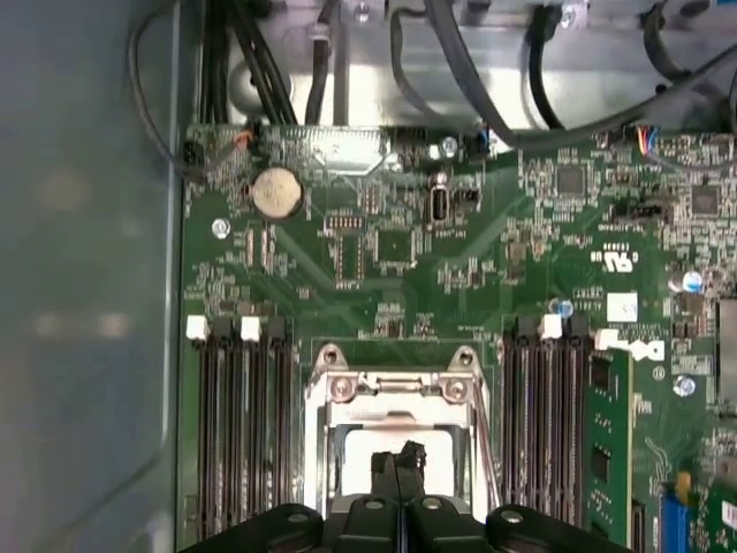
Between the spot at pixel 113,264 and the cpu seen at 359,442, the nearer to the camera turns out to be the spot at pixel 113,264.
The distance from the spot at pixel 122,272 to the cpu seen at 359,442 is four inches.
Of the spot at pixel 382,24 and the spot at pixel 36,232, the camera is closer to the spot at pixel 36,232.
